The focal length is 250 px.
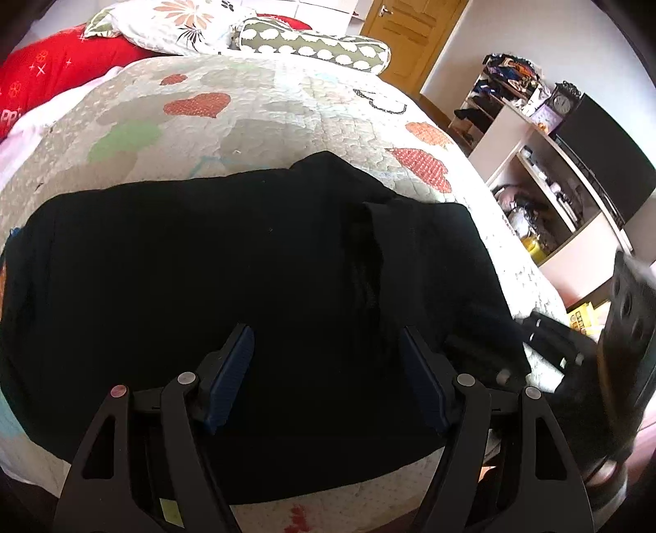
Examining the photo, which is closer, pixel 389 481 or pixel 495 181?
pixel 389 481

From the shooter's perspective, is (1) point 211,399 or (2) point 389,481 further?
(2) point 389,481

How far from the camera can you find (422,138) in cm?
33.2

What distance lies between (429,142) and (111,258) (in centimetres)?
41.2

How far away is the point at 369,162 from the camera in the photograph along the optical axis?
0.836ft

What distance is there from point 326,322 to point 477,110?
232.4 cm

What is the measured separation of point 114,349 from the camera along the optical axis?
90 mm

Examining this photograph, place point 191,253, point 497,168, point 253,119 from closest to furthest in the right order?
point 191,253
point 253,119
point 497,168

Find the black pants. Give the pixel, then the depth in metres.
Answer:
(204, 279), 0.122 metres

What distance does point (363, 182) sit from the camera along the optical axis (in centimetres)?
19.3

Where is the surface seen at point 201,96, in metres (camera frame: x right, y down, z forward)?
(-0.173, -0.241, 0.261)

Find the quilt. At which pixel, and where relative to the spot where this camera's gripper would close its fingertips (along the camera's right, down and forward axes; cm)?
(286, 110), offset (-4.9, -24.1, 15.0)

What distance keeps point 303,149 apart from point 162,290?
0.635 feet

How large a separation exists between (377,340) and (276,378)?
0.059 m

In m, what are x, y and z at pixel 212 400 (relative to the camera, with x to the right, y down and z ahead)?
(-0.034, 0.041, 0.065)

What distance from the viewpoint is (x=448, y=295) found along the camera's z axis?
0.526 ft

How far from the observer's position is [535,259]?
1044 mm

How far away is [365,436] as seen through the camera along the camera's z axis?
0.110 meters

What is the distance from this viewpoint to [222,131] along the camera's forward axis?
22.3 cm
